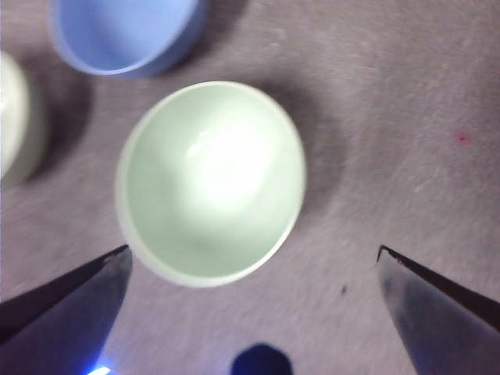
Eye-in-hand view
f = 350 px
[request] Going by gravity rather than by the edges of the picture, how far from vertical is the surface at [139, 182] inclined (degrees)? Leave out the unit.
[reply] 22
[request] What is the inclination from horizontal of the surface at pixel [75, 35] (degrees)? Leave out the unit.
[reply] 65
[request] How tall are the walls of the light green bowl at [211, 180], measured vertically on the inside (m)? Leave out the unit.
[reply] 0.05
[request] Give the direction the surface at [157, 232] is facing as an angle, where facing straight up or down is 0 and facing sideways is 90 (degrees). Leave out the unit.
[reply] 63
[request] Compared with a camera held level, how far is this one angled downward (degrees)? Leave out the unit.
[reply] 72
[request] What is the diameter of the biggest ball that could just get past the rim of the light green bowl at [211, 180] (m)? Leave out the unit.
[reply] 0.13
